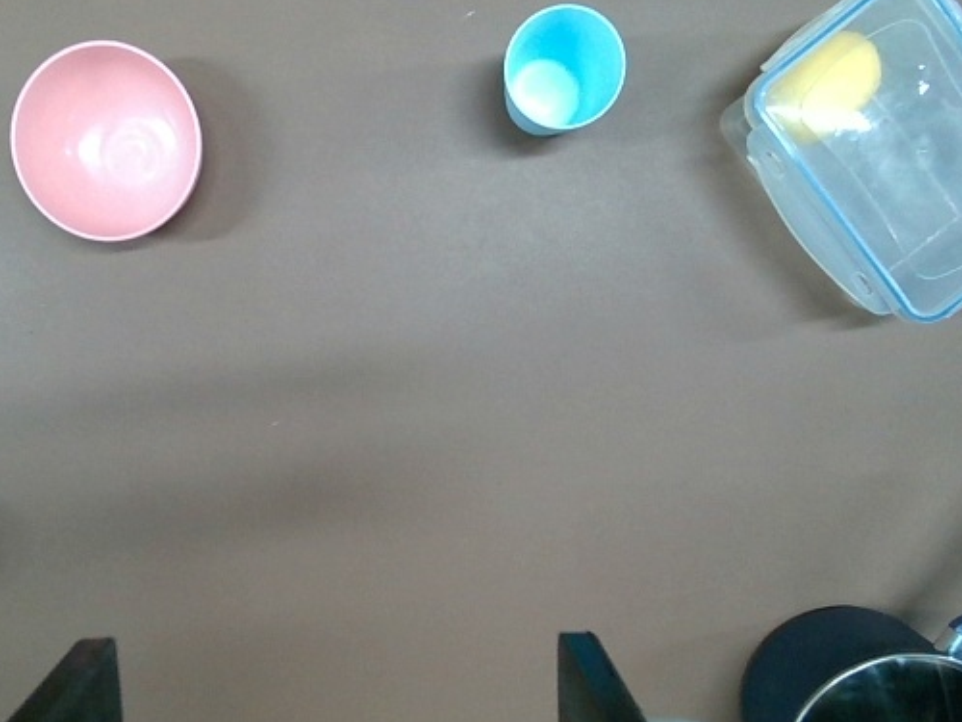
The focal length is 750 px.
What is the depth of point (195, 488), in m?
0.596
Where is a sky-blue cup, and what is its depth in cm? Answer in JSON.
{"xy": [564, 66], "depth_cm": 53.7}
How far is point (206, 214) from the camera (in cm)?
56.6
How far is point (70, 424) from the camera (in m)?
0.593
